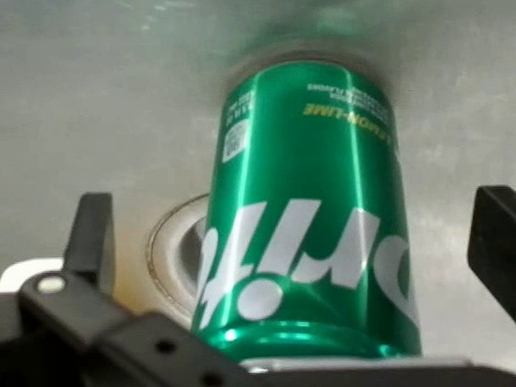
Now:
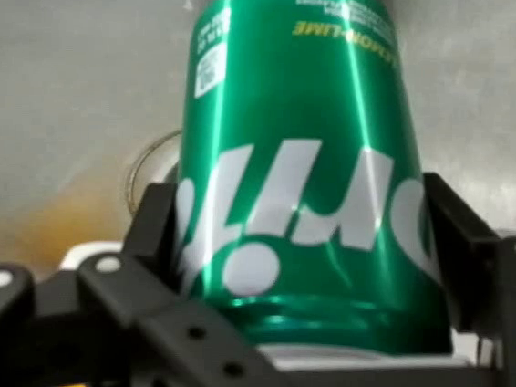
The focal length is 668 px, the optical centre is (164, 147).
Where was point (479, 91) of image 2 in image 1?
[456, 161]
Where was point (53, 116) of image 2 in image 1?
[84, 187]
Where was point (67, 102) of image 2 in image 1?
[97, 176]
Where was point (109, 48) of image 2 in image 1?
[138, 130]
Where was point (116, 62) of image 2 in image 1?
[143, 141]
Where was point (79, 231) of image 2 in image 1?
hidden
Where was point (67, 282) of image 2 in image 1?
on the gripper
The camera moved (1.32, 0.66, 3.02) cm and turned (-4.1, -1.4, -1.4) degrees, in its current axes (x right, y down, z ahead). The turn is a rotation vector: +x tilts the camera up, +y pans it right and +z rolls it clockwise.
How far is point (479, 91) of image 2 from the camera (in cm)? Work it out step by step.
Same point in image 1: (456, 161)
Lens distortion: small
Without the rotation = (456, 161) rotated by (4.1, 1.4, 1.4) degrees = (476, 120)
Parallax in y = 120 - 91 = 29 px
Pixels from centre = 120 - 147 = -27 px
Depth = (focal length × move down - pixels from centre × move ahead) / parallax = (668 × 0.66 - (-27) × 3.02) / 29 = (440.88 - (-81.54)) / 29 = 522.42 / 29 = 18.0 cm
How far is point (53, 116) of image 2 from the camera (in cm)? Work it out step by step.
Same point in image 1: (84, 187)
Lens distortion: small
Without the rotation = (84, 187) rotated by (4.1, 1.4, 1.4) degrees = (100, 137)
Parallax in x = 100 - 53 = 47 px
Pixels from centre = 100 - 164 = -64 px
Depth = (focal length × move right - pixels from centre × move ahead) / parallax = (668 × 1.32 - (-64) × 3.02) / 47 = (881.76 - (-193.28)) / 47 = 1075.04 / 47 = 22.9 cm
